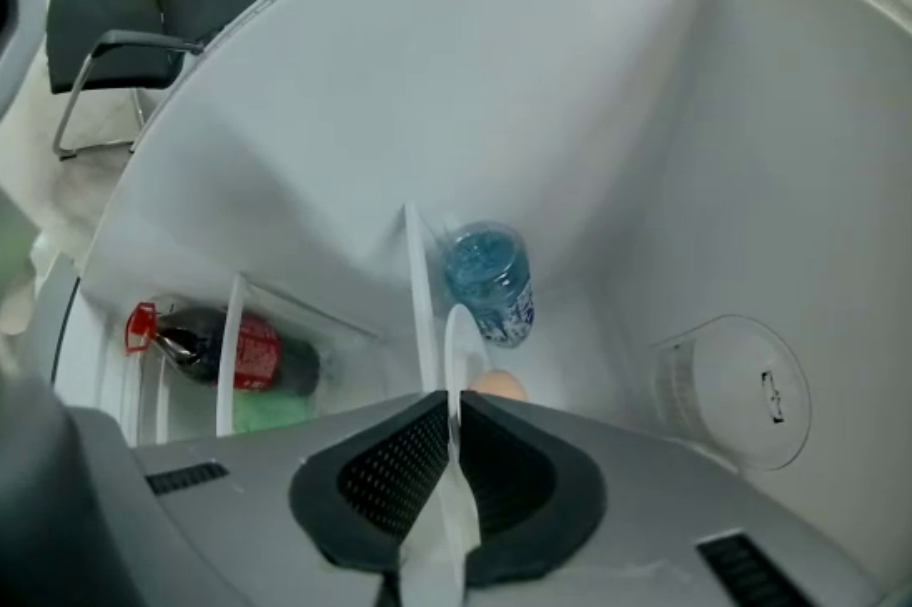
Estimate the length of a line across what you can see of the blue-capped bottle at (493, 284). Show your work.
Physical span ≈ 6.7 cm
Edges: (447, 292), (529, 278)
Apparent span = sqrt((529 - 447)^2 + (292 - 278)^2) = 83 px
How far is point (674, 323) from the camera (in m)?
0.204
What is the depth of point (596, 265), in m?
0.345
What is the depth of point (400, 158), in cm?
15.2
